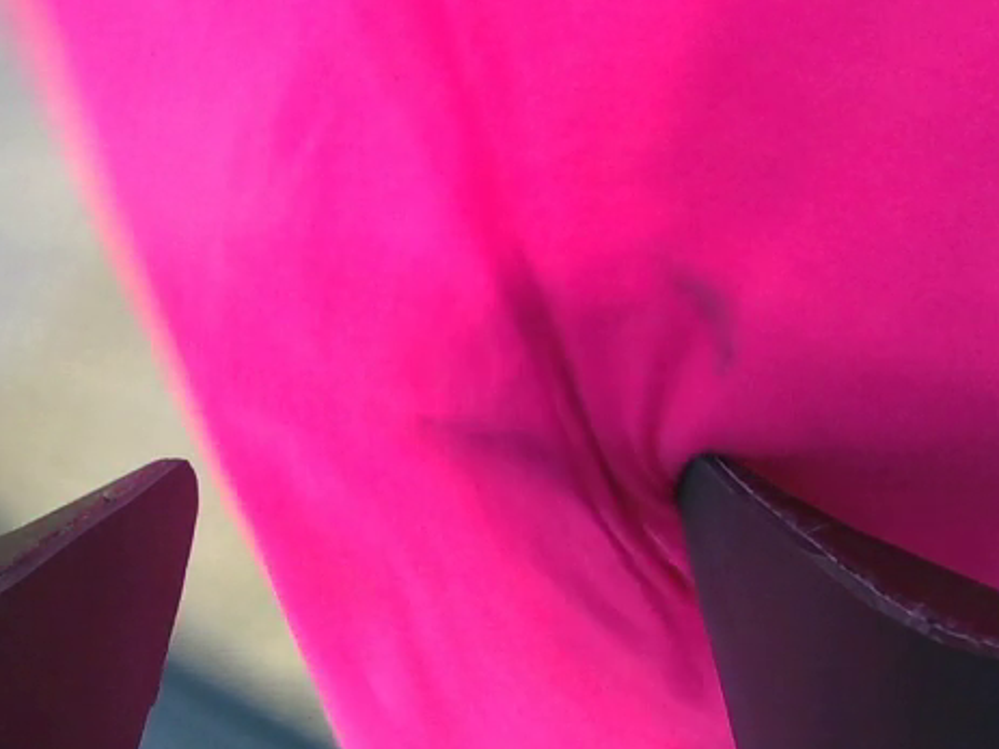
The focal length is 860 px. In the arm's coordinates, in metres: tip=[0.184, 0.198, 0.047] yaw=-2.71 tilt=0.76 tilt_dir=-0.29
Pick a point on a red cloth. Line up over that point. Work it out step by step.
Red cloth: pixel (540, 173)
Spot straight below the gripper: (491, 436)
Offset right in the picture ≈ 0.008 m
Offset up in the picture ≈ 0.050 m
Picture right, in the arm's axes = (cos(yaw), sin(yaw)) = (cos(-2.71), sin(-2.71)) = (-0.908, -0.418)
Picture up, in the arm's axes = (-sin(yaw), cos(yaw)) = (0.418, -0.908)
Move = offset right · picture right + offset up · picture up = 0.008 · (-0.908, -0.418) + 0.050 · (0.418, -0.908) = (0.014, -0.049) m
Goal = tip + move = (0.184, 0.198) + (0.014, -0.049) = (0.198, 0.149) m
Length of the move = √(0.014² + (-0.049)²) = 0.051 m
Lined up before moving (within 0.02 m)? 0.051 ≥ 0.02, so no
